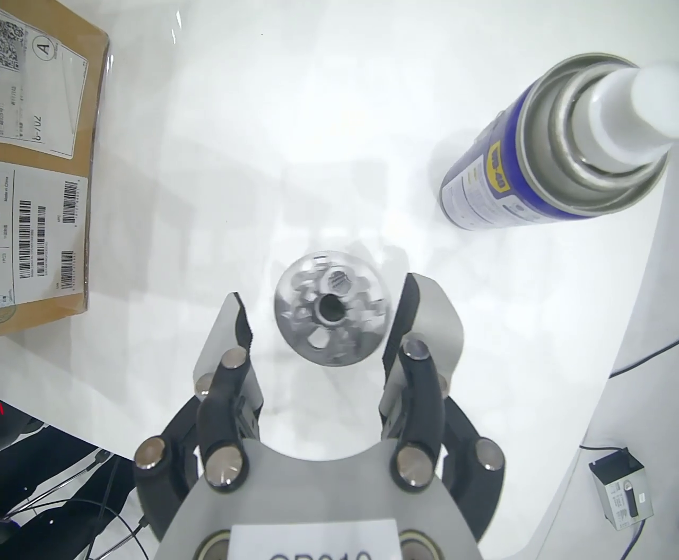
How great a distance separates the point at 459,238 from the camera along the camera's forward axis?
16.0 centimetres

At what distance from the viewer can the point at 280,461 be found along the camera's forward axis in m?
0.06

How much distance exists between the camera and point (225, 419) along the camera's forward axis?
0.07 metres

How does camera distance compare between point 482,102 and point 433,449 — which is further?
point 482,102

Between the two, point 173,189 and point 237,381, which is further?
point 173,189

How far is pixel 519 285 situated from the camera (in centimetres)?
15.8

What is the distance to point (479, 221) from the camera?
12.8 centimetres

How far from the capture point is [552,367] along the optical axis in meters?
0.16

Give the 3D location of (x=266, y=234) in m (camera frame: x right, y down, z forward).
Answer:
(-0.046, -0.034, 0.186)

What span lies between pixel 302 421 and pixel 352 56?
262 millimetres

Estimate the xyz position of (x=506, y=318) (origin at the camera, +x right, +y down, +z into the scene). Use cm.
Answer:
(11.6, 2.4, 16.3)

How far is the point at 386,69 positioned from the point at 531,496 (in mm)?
317

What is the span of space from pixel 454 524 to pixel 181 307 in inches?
8.67

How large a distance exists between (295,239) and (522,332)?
0.539ft

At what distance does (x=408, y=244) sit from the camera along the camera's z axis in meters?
0.17

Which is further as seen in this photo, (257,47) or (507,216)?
(257,47)

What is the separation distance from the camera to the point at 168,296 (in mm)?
212
